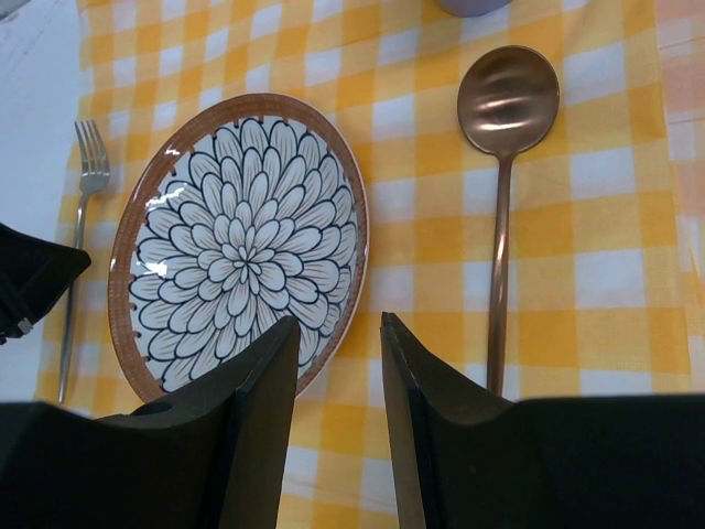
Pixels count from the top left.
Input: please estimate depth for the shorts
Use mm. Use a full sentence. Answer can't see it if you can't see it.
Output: can't see it
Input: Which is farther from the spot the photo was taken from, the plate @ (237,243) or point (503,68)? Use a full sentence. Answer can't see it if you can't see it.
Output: Of the plate @ (237,243) and point (503,68), the one farther from the camera is the plate @ (237,243).
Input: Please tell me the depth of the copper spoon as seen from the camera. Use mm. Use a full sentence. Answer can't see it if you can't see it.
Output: The z-distance from the camera to the copper spoon is 219 millimeters.
